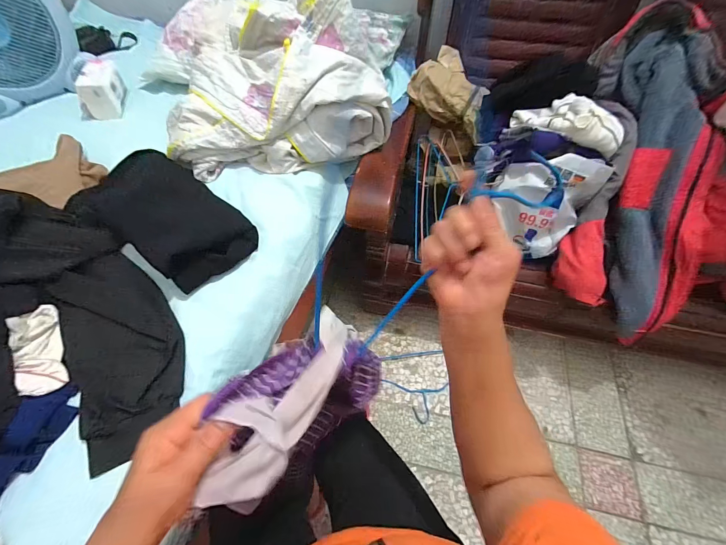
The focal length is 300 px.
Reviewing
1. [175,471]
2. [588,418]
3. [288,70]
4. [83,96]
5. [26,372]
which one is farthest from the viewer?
[588,418]

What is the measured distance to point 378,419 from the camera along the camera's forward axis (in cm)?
92.7

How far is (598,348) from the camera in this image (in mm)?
1021

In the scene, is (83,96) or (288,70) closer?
(288,70)

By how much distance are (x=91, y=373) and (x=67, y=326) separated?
8.9cm

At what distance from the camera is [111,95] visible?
81.1cm

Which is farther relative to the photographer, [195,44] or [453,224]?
[195,44]

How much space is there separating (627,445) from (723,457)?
0.952 ft

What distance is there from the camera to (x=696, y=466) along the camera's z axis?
0.903m

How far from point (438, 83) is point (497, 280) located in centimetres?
77.1

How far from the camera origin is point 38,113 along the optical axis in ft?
3.030

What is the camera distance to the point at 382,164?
2.252 ft

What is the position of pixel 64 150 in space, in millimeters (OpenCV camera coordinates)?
(-697, -284, 710)

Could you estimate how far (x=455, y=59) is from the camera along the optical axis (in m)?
0.864

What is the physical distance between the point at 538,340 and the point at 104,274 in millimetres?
1182

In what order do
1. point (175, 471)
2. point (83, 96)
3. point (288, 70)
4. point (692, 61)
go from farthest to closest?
point (83, 96) > point (692, 61) > point (288, 70) > point (175, 471)

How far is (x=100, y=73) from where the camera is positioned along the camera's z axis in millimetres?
791

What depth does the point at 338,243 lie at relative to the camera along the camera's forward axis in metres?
1.099

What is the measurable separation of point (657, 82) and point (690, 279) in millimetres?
453

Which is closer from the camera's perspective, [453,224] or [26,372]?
[453,224]

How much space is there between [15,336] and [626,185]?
3.899 ft

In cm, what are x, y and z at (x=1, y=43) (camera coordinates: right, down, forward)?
(-94.2, -59.6, 79.4)

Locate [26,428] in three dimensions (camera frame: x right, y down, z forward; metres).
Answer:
(-0.446, 0.207, 0.403)
